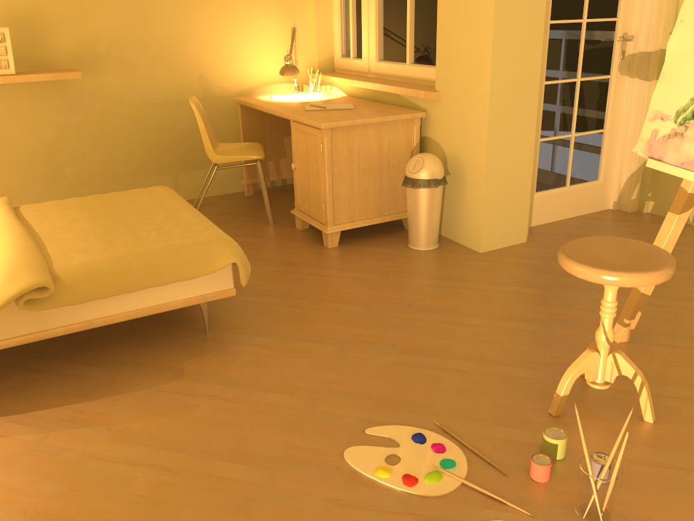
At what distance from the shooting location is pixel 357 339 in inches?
106

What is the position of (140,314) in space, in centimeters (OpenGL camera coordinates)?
(-81, -21, -254)

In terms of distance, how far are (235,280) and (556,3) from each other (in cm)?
232

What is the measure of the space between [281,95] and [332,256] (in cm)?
162

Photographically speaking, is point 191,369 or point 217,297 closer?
point 191,369

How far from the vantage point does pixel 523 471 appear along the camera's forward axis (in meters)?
1.91

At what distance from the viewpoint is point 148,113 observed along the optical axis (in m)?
4.43

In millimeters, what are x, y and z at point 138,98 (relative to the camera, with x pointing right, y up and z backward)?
(-1415, 1103, -4365)

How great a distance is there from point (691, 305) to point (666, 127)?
972 mm

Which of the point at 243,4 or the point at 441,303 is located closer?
the point at 441,303

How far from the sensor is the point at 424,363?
251 cm

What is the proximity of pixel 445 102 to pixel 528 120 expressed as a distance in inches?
18.4

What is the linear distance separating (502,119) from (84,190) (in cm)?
280

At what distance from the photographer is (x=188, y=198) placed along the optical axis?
4.76m

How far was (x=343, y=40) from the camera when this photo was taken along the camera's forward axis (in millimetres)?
4765

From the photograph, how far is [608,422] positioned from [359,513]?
3.00 feet

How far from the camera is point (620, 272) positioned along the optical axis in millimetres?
1895

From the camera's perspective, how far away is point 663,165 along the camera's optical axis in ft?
7.68

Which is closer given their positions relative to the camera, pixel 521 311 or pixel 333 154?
pixel 521 311

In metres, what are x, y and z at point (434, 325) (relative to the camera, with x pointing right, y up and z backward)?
(0.38, -0.28, -2.80)

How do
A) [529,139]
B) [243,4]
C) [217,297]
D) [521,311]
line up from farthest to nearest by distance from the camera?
[243,4] > [529,139] > [521,311] > [217,297]

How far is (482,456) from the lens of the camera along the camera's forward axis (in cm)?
197

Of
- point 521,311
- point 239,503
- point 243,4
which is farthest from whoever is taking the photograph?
point 243,4
